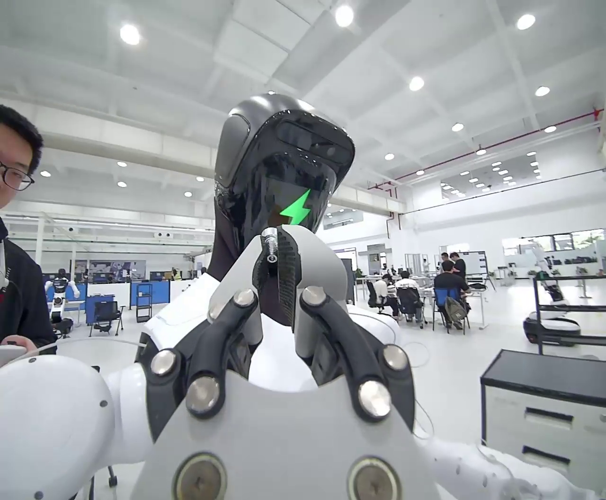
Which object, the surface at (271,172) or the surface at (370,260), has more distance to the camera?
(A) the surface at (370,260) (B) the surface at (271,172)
A

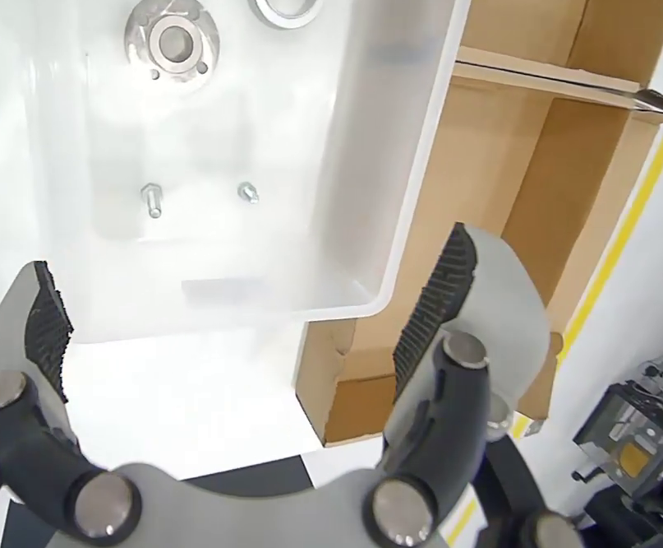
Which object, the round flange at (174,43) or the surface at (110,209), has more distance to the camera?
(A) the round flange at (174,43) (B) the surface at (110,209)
B

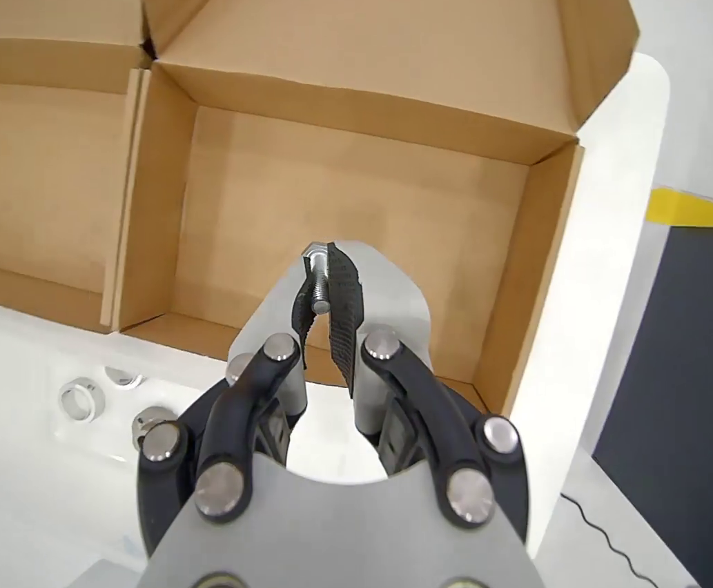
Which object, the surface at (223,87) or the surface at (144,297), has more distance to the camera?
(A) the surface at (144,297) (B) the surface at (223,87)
A

